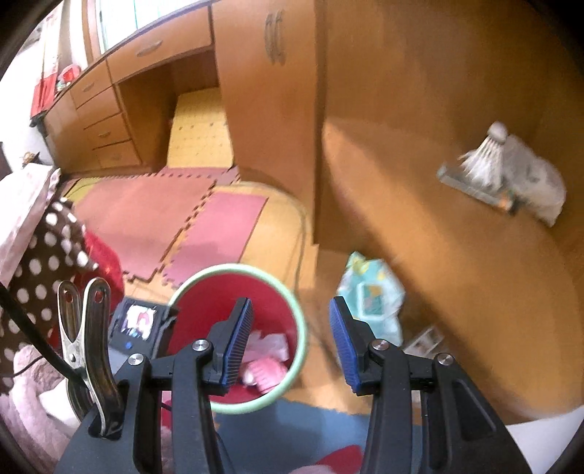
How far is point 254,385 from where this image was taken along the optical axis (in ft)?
1.41

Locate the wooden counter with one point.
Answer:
(456, 274)

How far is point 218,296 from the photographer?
0.42m

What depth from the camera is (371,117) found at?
11.11 inches

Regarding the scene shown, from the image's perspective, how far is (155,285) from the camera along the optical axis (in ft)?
2.10

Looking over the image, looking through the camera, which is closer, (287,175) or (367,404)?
(367,404)

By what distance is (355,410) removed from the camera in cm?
41.6

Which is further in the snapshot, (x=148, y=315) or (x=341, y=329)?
(x=148, y=315)

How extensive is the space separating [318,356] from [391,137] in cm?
49.9

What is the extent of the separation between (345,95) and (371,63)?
66mm

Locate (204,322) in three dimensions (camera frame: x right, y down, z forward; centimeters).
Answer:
(-19.1, 16.8, 43.7)

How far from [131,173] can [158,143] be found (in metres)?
0.29

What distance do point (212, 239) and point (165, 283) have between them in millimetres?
225

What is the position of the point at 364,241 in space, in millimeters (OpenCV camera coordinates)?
(166, -8, 505)

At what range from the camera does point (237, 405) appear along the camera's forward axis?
23.8 centimetres

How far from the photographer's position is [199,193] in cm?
90.9

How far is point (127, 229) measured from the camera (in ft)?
2.62
